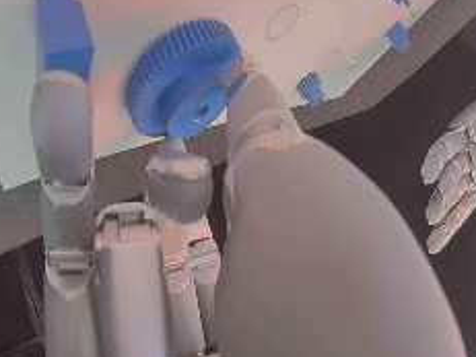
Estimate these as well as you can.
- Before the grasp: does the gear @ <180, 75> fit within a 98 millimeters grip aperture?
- yes
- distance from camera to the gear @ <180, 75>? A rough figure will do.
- Looks like 11 centimeters.
